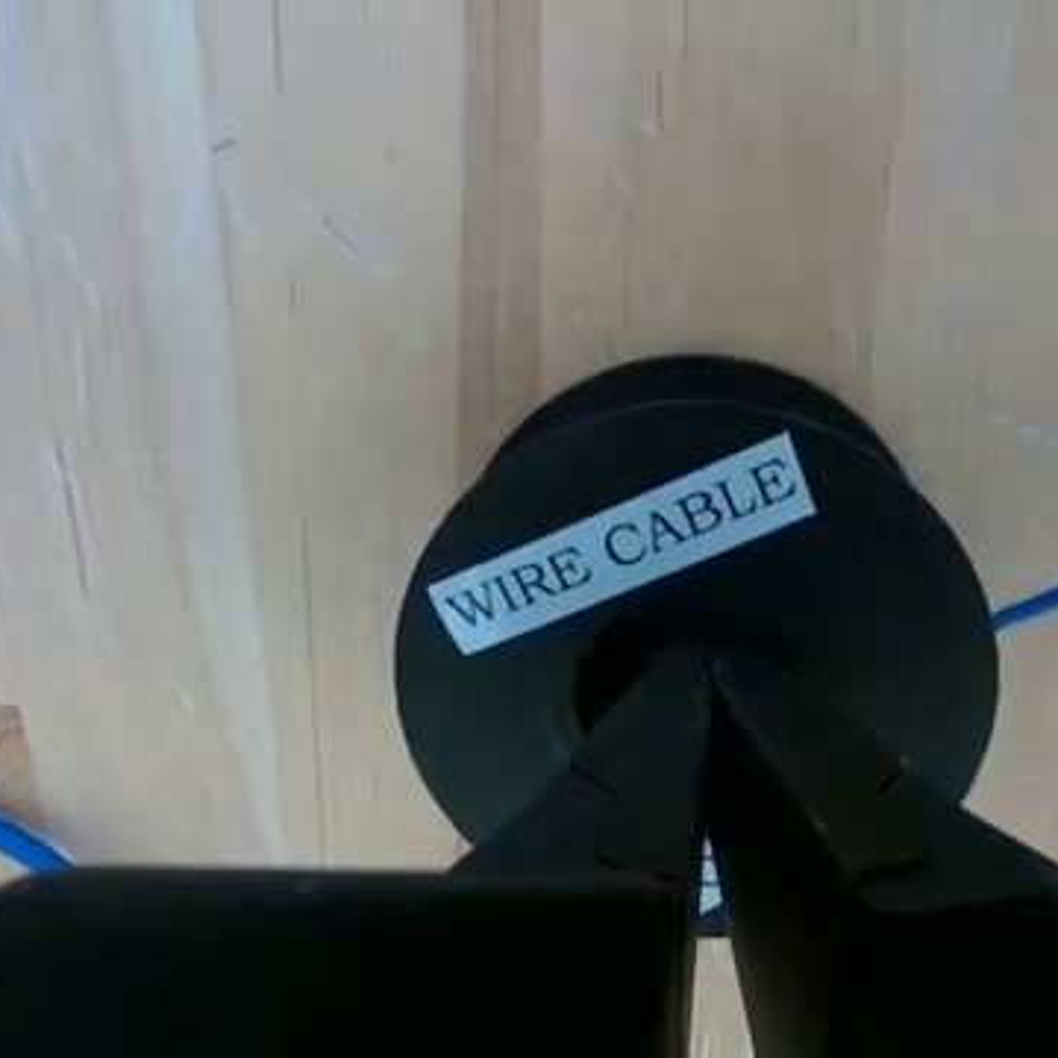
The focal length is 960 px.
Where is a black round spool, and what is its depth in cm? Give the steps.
Pixel: (844, 592)
Opposite edges: (400, 613), (968, 564)
Size in pixels = √((968 − 400)² + (613 − 564)²) = 570 px
True size ≈ 6.3 cm
Distance = focal length × true size ÷ size in pixels = 960 × 6.3 ÷ 570 = 10.6 cm
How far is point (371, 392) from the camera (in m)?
0.133
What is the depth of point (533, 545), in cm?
10.4
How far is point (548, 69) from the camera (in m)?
0.119
